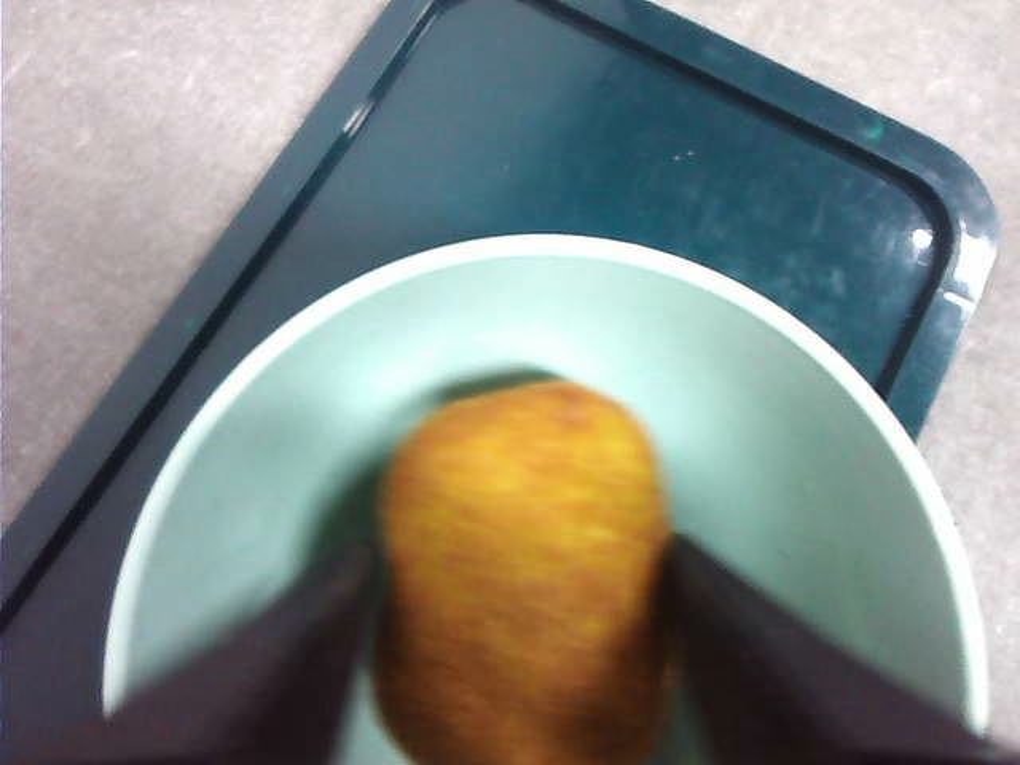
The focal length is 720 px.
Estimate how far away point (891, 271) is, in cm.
17.6
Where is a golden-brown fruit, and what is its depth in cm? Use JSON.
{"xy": [526, 480], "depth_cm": 10.8}
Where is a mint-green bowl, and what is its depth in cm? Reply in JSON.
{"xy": [797, 462], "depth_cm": 12.5}
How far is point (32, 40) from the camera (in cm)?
19.5
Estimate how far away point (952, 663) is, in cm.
10.1
